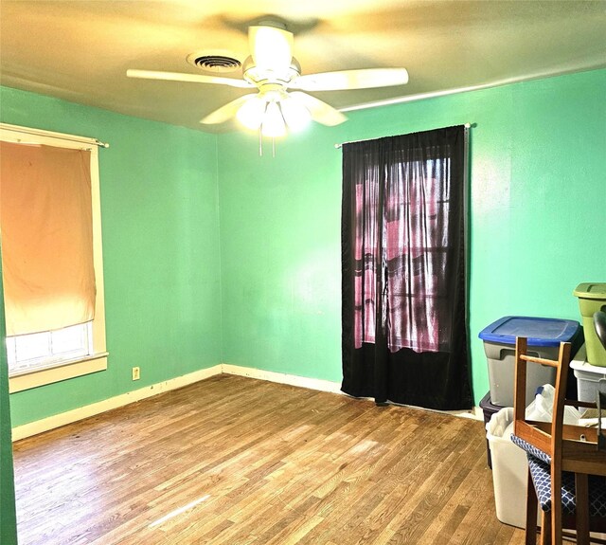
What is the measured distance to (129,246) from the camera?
4.14 m

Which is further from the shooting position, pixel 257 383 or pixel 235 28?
pixel 257 383

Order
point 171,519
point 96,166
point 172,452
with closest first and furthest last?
point 171,519
point 172,452
point 96,166

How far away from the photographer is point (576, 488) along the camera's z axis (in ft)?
4.89

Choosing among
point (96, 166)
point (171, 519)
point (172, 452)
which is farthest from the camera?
point (96, 166)

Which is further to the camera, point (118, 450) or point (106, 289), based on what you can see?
point (106, 289)

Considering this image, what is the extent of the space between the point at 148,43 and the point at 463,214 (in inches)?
93.3

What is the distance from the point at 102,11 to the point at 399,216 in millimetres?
2411

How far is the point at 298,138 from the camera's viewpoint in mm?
4395

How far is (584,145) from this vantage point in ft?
10.4

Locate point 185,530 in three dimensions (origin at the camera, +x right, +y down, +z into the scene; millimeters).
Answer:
(-560, 1223, 2312)

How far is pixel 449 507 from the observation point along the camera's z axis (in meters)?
2.48

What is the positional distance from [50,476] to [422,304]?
2.74 metres

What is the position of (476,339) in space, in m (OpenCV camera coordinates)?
(1.30, 0.50, 3.65)

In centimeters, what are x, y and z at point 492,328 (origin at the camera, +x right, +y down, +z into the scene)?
(120, 35, 308)

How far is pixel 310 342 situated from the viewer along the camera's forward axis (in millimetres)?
4484

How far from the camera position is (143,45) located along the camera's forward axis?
2.63 metres

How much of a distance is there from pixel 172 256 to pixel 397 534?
311 cm

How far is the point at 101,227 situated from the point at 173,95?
122 cm

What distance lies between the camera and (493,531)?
2.28 m

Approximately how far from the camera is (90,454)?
3.16 metres

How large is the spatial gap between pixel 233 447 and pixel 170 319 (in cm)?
165

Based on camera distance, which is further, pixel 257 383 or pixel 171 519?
pixel 257 383
